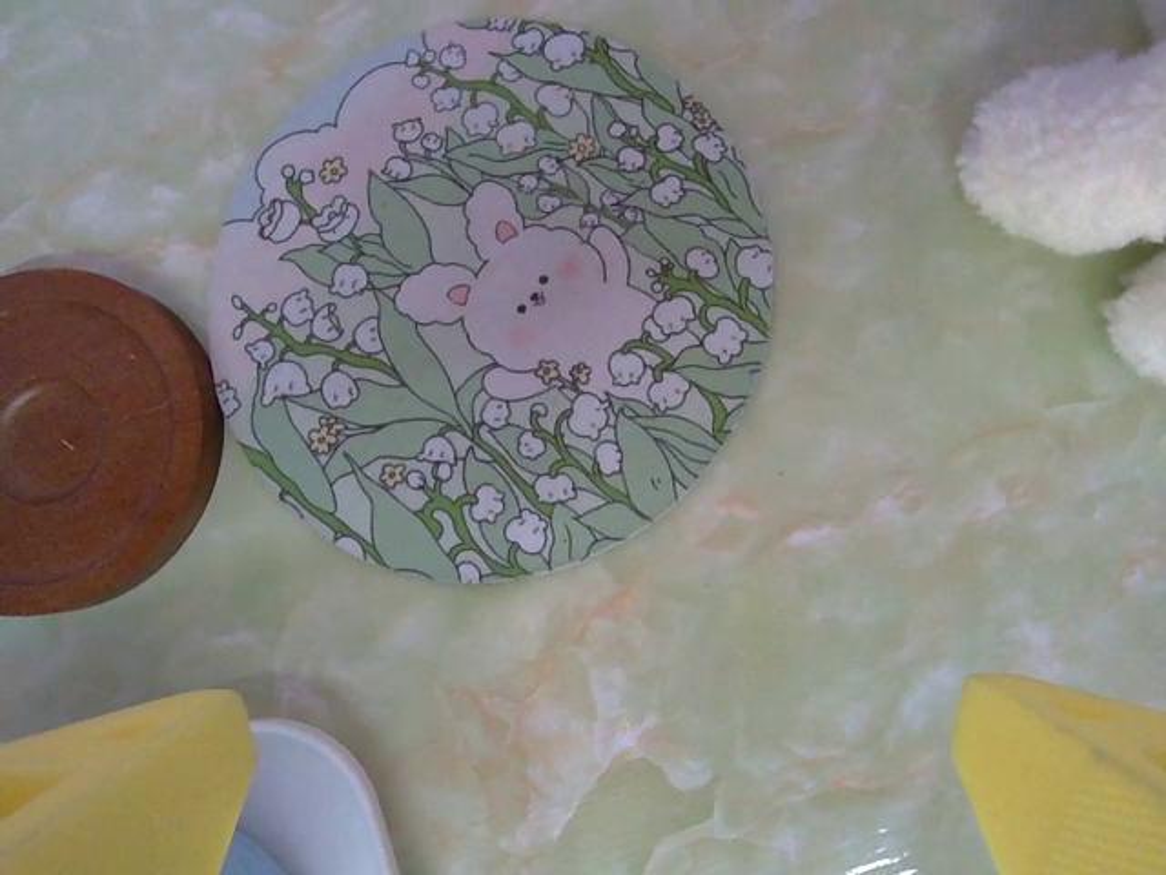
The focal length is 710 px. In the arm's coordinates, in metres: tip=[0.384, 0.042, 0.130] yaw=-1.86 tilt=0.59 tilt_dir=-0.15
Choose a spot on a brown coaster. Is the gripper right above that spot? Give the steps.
Brown coaster: pixel (112, 420)
Going straight down, the gripper lands at: (636, 622)
Gap right in the picture ≈ -0.161 m
Gap up in the picture ≈ 0.064 m
Picture right, in the arm's axes = (cos(yaw), sin(yaw)) = (cos(-1.86), sin(-1.86)) = (-0.285, -0.958)
Picture up, in the arm's axes = (-sin(yaw), cos(yaw)) = (0.958, -0.285)
Move = gap right * picture right + gap up * picture up = -0.161 * (-0.285, -0.958) + 0.064 * (0.958, -0.285) = (0.107, 0.136) m
Target = tip + move = (0.384, 0.042) + (0.107, 0.136) = (0.491, 0.178) m
Length of the move = sqrt(0.107^2 + 0.136^2) = 0.173 m
Lined up (within 0.02 m)? 0.173 >= 0.02, so no
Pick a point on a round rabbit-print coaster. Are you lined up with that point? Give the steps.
Round rabbit-print coaster: pixel (492, 299)
Going straight down, the gripper lands at: (636, 622)
Gap right in the picture ≈ -0.041 m
Gap up in the picture ≈ 0.099 m
Picture right, in the arm's axes = (cos(yaw), sin(yaw)) = (cos(-1.86), sin(-1.86)) = (-0.285, -0.958)
Picture up, in the arm's axes = (-sin(yaw), cos(yaw)) = (0.958, -0.285)
Move = gap right * picture right + gap up * picture up = -0.041 * (-0.285, -0.958) + 0.099 * (0.958, -0.285) = (0.107, 0.011) m
Target = tip + move = (0.384, 0.042) + (0.107, 0.011) = (0.491, 0.053) m
Length of the move = sqrt(0.107^2 + 0.011^2) = 0.108 m
Lined up (within 0.02 m)? 0.108 >= 0.02, so no
